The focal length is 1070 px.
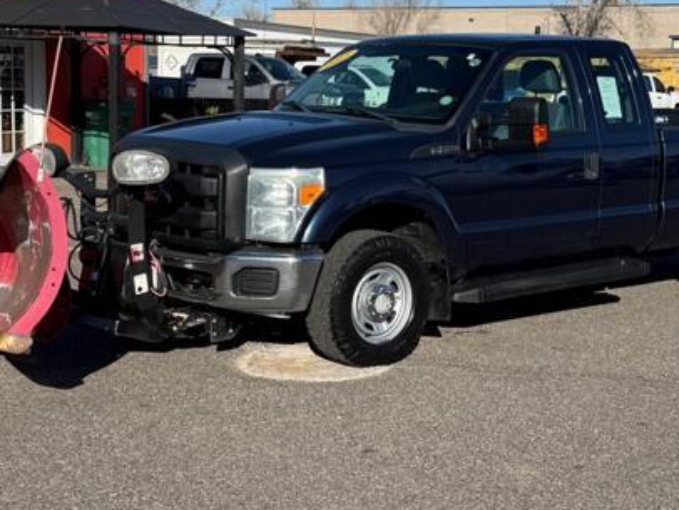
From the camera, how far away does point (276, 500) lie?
14.8 feet

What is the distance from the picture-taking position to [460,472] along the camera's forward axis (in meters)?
4.86

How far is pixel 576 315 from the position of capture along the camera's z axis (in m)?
8.00

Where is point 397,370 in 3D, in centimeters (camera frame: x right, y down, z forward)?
(34, 69, 642)

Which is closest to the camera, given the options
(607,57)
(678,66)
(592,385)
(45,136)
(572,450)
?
(572,450)

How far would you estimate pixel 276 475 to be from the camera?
4.77 meters

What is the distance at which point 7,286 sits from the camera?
5.80 m

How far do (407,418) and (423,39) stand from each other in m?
3.02

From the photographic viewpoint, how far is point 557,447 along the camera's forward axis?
17.0 feet

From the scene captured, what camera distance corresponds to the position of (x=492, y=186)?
6.76m

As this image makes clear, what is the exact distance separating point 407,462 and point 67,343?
113 inches

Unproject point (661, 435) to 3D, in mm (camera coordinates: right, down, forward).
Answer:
(1619, 907, 5417)

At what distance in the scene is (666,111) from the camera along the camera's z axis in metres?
9.70

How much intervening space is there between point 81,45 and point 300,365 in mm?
13246

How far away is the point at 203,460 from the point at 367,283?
68.1 inches

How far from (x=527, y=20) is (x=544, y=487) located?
74636 millimetres

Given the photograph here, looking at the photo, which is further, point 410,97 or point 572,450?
point 410,97

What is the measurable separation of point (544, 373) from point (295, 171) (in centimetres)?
195

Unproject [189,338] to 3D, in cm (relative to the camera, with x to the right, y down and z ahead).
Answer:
(-90, 50, 648)

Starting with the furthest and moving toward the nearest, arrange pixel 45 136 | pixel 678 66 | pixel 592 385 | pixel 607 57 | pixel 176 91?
pixel 678 66 → pixel 176 91 → pixel 45 136 → pixel 607 57 → pixel 592 385

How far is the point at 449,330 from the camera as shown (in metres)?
7.46

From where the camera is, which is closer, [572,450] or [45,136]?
[572,450]

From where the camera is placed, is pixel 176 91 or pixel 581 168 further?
pixel 176 91
